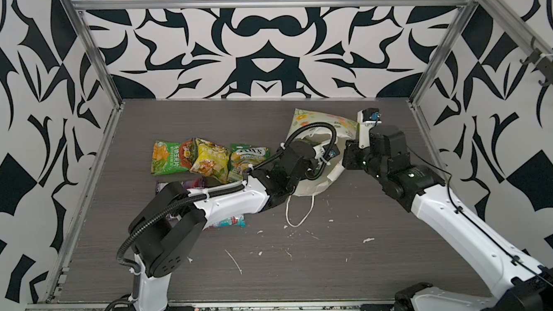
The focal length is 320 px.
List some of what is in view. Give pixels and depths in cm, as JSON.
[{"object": "green red snack bag", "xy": [169, 157], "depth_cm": 102.1}, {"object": "yellow chips snack bag", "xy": [211, 160], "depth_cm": 97.9}, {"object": "teal mint candy bag", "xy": [240, 221], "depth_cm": 90.2}, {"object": "aluminium cage frame", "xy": [518, 32], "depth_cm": 76.6}]
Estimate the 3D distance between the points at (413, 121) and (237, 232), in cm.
79.5
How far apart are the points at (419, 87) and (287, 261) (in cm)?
83.6
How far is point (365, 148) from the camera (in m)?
0.722
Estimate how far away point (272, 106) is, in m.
1.253
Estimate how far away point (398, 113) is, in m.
1.228
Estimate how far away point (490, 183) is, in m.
0.890
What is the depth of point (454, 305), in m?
0.550
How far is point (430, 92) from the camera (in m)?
1.202
